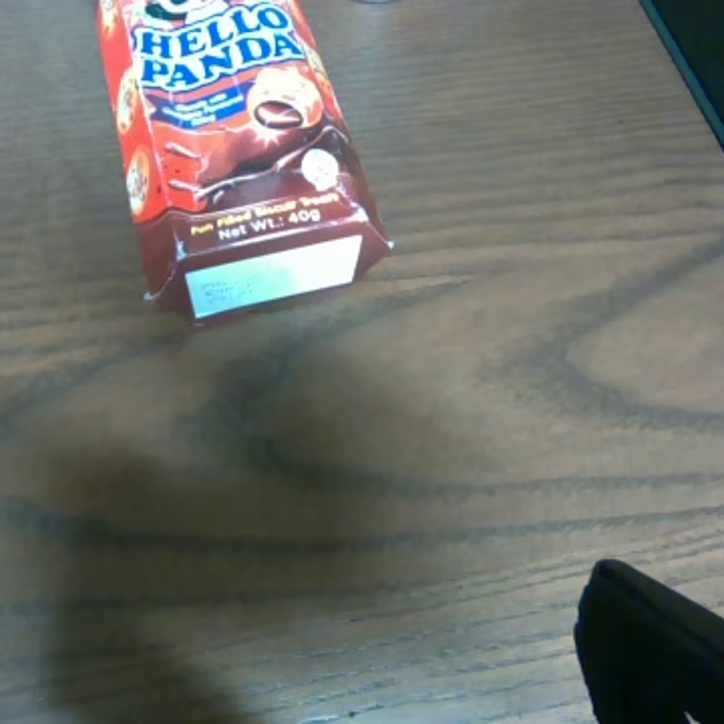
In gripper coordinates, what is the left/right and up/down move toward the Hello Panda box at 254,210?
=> Left: 0.005 metres / up: 0.027 metres.
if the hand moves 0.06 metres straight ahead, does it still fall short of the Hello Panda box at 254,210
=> Yes.
